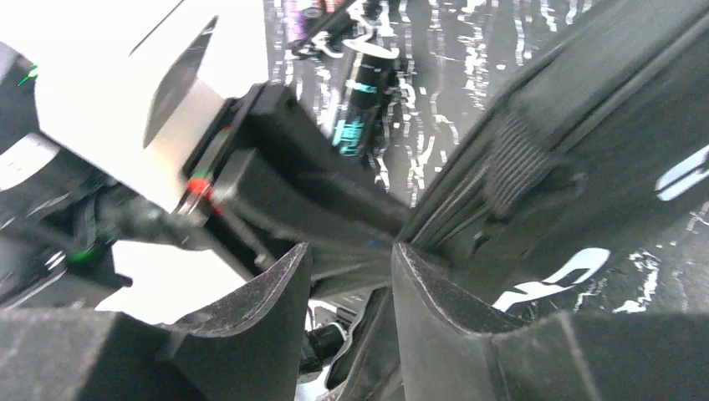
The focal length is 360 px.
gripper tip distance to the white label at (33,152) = 135 mm.
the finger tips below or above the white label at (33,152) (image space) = Below.
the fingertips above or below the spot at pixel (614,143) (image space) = Below.
